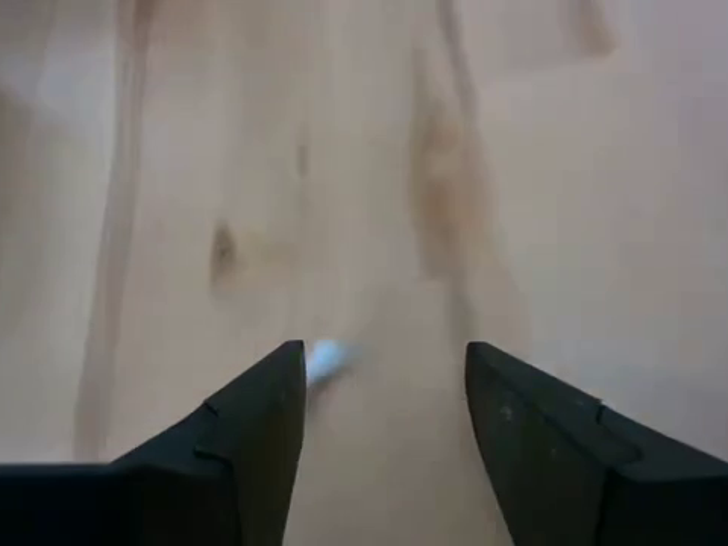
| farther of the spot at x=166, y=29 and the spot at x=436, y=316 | spot at x=166, y=29 |
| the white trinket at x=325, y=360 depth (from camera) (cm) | 13.3 |
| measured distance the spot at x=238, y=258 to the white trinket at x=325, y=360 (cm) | 4.4 |
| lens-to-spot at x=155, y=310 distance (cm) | 15.1 |
